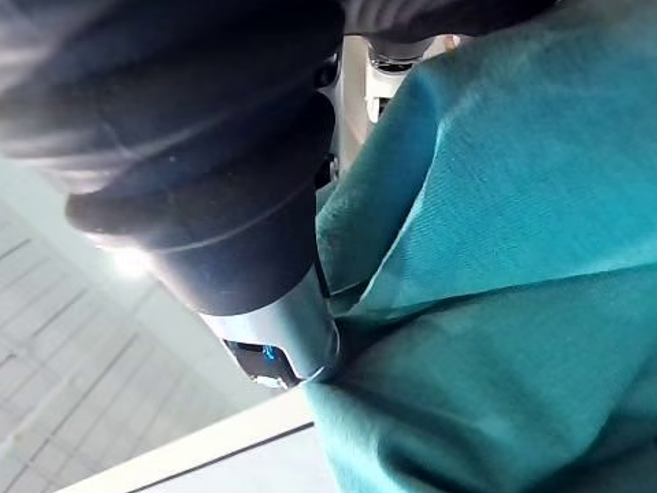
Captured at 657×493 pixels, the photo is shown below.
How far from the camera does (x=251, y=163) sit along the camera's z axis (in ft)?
0.188

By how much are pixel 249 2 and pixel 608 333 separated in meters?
0.085

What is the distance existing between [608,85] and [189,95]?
0.076m

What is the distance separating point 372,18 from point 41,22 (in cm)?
6.5

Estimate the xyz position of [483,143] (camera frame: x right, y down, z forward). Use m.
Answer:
(0.027, -0.018, 0.072)

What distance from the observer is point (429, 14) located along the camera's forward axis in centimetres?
8.9

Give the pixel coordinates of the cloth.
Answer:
(555,252)

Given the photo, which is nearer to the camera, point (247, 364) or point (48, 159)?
point (48, 159)

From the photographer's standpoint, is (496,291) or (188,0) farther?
(496,291)

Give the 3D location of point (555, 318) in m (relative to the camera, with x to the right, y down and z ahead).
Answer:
(0.045, 0.014, 0.082)

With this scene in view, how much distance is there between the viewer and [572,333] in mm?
82

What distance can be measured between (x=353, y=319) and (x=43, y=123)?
0.214ft

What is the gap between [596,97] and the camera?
0.078 meters

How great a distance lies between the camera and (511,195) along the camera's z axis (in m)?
0.073

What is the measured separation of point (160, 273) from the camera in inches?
2.59

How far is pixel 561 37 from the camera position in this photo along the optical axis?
80 mm

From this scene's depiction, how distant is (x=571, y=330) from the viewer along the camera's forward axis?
0.082m
